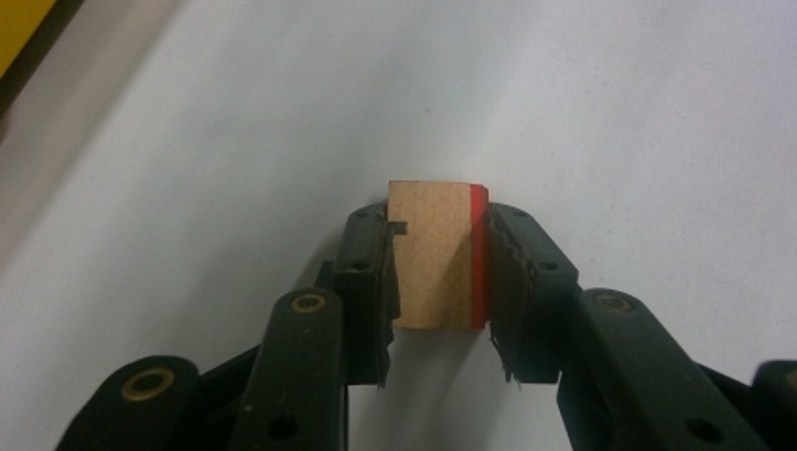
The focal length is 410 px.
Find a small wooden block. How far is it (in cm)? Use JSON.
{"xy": [440, 248], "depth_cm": 8.7}
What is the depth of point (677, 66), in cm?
12.4
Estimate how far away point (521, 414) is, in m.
0.105
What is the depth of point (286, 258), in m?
0.114
